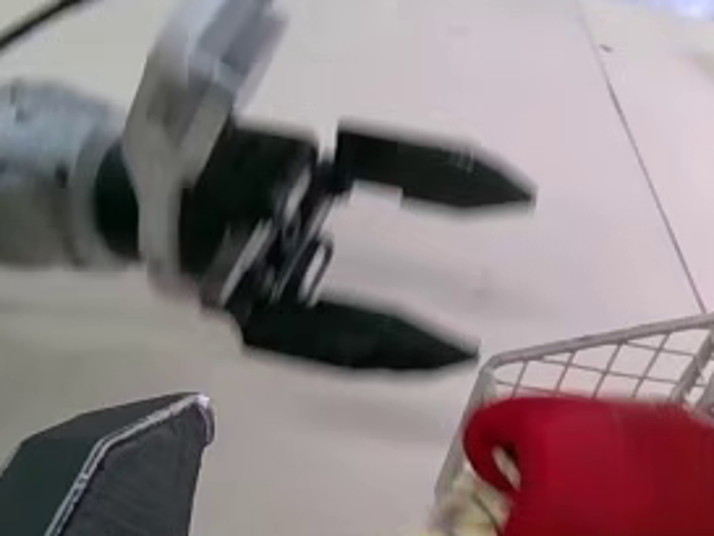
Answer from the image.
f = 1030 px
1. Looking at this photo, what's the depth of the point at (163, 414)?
9.4 centimetres.
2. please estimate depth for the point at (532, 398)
23.5 centimetres.
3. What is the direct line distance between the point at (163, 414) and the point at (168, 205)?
23.4 centimetres.
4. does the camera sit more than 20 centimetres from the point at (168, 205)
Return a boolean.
True
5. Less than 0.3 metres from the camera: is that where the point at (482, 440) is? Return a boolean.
True
